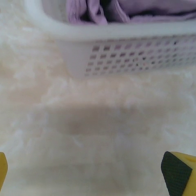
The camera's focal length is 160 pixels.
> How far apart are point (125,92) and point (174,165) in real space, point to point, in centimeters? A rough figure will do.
about 14cm
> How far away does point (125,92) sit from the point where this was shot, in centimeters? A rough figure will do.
about 22cm
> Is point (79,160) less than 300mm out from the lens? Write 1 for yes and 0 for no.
1
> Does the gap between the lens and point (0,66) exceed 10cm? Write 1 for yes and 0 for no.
1
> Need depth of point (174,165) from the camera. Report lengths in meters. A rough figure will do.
about 0.09m
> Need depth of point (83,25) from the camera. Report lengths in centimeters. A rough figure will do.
about 12cm
